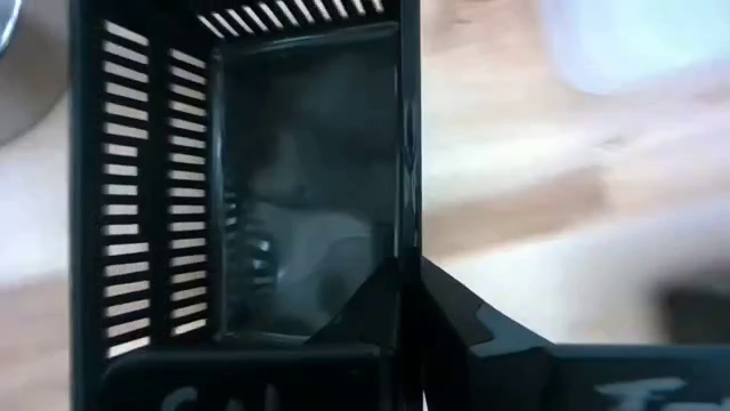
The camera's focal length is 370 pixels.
(1) Does the spot at pixel (x=472, y=91) lie beyond 10 inches of the camera? (yes/no)
Solution: no
(2) The spot at pixel (x=115, y=347) to the spot at pixel (x=18, y=348), how far? In inches, please.
Solution: 2.9 inches
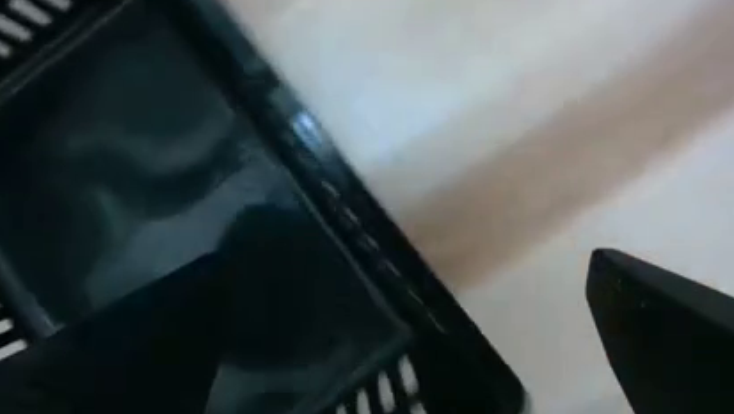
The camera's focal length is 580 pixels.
(3) Does the spot at pixel (x=425, y=95) lie beyond 3.4 inches of the camera? (yes/no)
Solution: yes
(4) The spot at pixel (x=141, y=45) to the spot at pixel (x=425, y=95), how far? In inches, please.
Solution: 3.3 inches
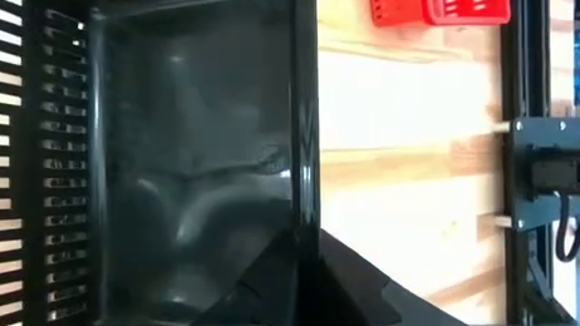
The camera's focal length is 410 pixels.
(5) Does the spot at pixel (x=101, y=134) lie beyond 4 inches of the camera? (yes/no)
Solution: yes
(6) The spot at pixel (x=560, y=15) to the spot at pixel (x=50, y=35), how far? In inches, please.
Solution: 24.5 inches
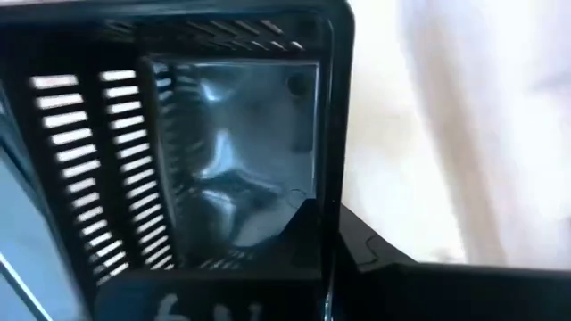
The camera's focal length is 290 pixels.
(7) Does the spot at pixel (x=508, y=100) lie beyond 10 inches of the camera? (yes/no)
Solution: no
(8) The spot at pixel (x=437, y=34) to the spot at pixel (x=78, y=168), how far? In inches, please.
Solution: 7.0 inches
